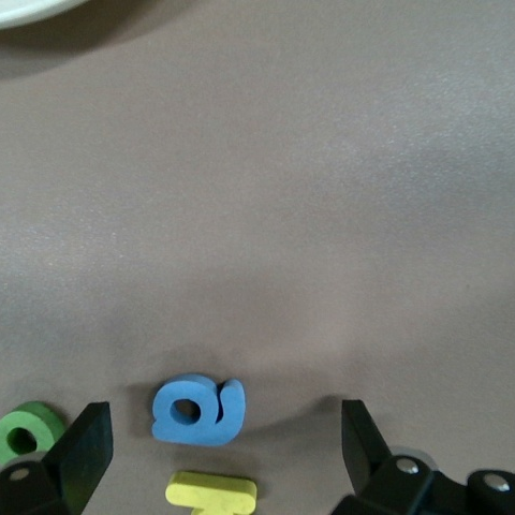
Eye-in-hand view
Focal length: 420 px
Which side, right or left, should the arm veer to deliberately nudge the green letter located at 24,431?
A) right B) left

B

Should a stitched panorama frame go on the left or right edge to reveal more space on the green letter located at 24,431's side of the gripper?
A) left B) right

A

